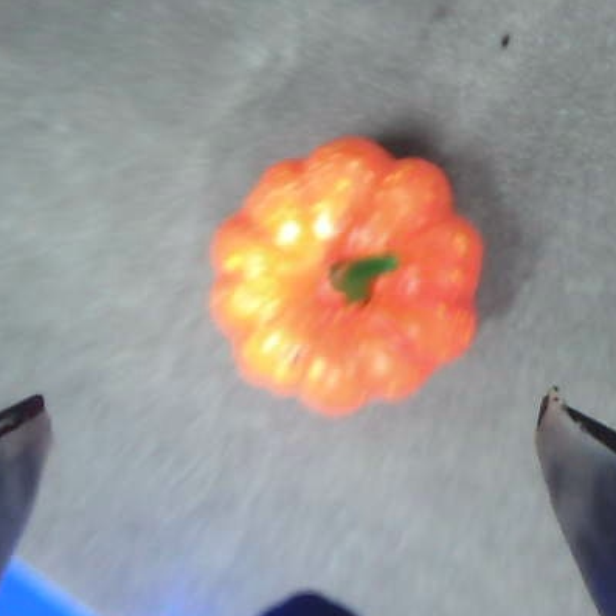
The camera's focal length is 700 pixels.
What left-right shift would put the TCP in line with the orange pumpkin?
Right: 1.5 cm.
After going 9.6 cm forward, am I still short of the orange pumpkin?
No.
